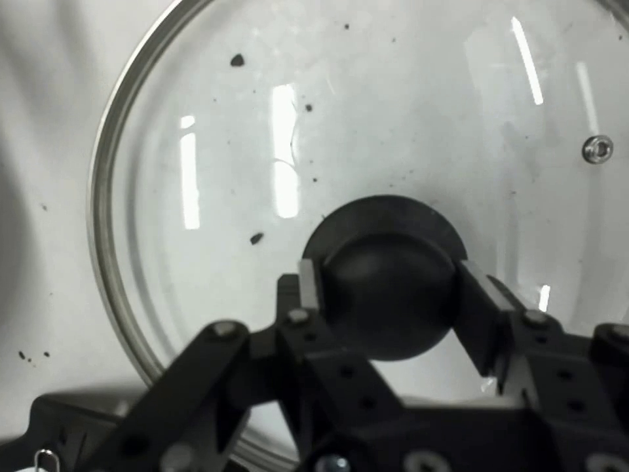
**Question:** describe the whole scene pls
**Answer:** A clear round lid with a metal rim lies on a pale surface, with a black knob in its middle and a small metal vent off to one side. Black gripper fingers reach in from the bottom of the frame on either side of the knob. Bright light reflections show on the glass, and a few dark specks are scattered around.

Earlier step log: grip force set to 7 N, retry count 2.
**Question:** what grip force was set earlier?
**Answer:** 7 N

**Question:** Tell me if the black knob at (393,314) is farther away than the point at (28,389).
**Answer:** No

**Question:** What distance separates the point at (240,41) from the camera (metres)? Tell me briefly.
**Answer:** About 0.204 meters.

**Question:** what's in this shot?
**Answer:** A black gripper is closing around the dark round knob of a clear glass lid with a metal rim, seen from above.

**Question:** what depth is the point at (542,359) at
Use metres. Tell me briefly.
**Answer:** 0.104 meters from the camera.

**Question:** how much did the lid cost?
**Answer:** can't tell from the photo

